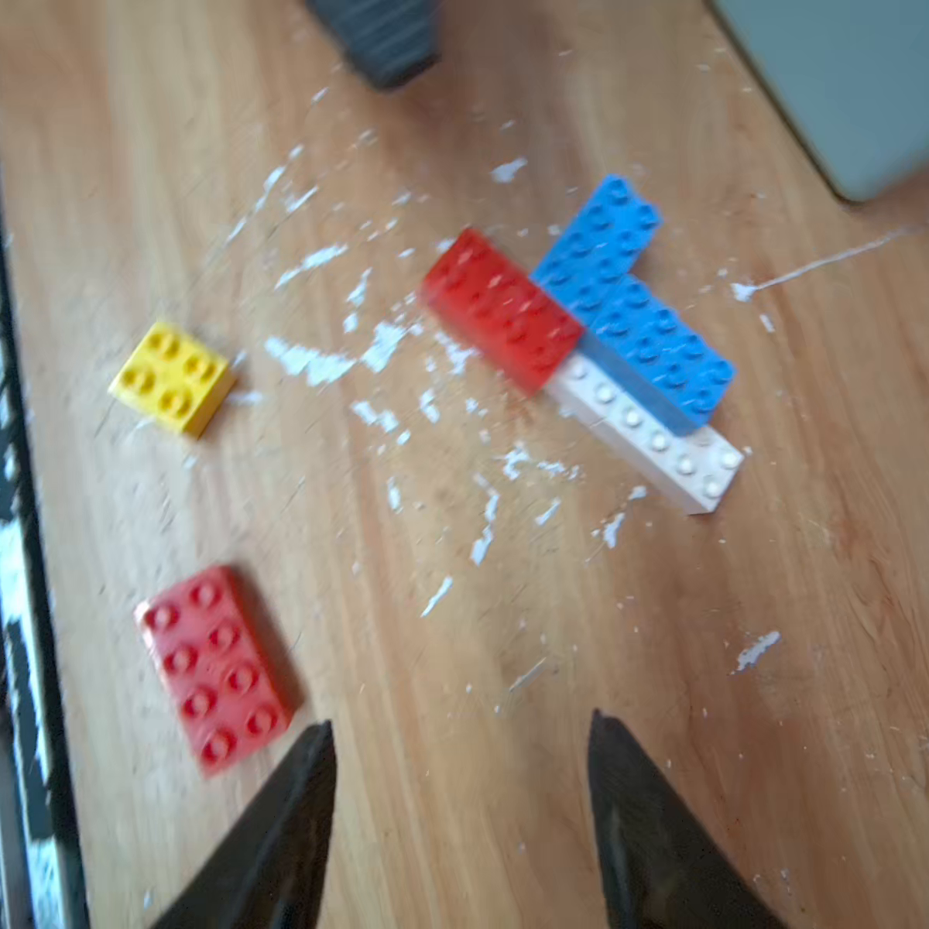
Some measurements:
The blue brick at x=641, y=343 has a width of 3.9 centimetres.
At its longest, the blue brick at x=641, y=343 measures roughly 6.8 centimetres.
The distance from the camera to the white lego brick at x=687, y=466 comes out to 24.4 centimetres.
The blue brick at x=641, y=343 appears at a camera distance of 23.0 centimetres.
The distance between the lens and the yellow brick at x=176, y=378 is 20.5 centimetres.
